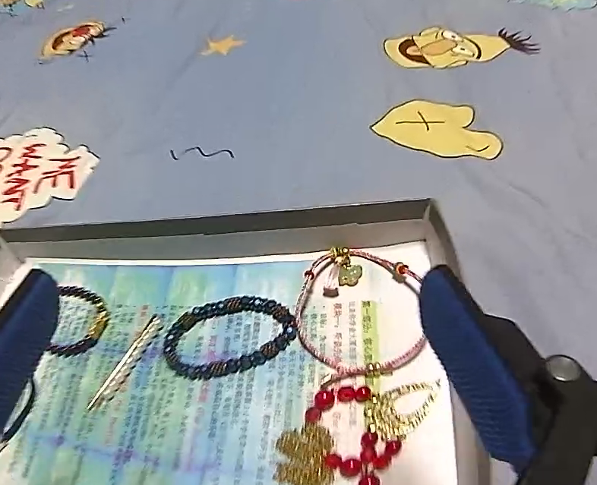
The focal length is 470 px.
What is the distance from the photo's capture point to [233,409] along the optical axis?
8.70 inches

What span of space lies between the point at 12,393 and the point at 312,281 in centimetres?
19.5

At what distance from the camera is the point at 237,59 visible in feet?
1.48

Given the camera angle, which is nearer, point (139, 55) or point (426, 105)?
point (426, 105)

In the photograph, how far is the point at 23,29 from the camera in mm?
600

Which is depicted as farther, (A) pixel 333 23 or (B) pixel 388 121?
(A) pixel 333 23

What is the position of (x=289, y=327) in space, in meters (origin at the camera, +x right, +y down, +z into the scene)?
(-0.004, 0.045, 0.246)

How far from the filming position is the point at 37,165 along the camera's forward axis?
0.37 metres

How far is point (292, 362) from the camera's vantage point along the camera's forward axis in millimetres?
235

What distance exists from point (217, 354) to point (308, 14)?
423 mm

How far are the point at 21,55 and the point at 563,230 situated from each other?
2.219 ft

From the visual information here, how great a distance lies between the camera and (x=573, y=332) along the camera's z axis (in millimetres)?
218

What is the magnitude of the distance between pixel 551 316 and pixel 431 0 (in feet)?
1.41

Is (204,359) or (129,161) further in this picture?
(129,161)

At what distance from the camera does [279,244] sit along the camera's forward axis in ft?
0.89

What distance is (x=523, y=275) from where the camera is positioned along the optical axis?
247 millimetres

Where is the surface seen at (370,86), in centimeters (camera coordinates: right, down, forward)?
(6.5, -13.2, 38.8)

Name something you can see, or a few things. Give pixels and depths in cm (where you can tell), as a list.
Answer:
- dark bead bracelet (81, 322)
- pink cord bracelet (362, 319)
- blue cartoon-print bedspread (317, 76): 41.1 cm
- blue bead bracelet (229, 334)
- shallow grey box lid (210, 226): 26.6 cm
- pearl hair pin (127, 360): 24.3 cm
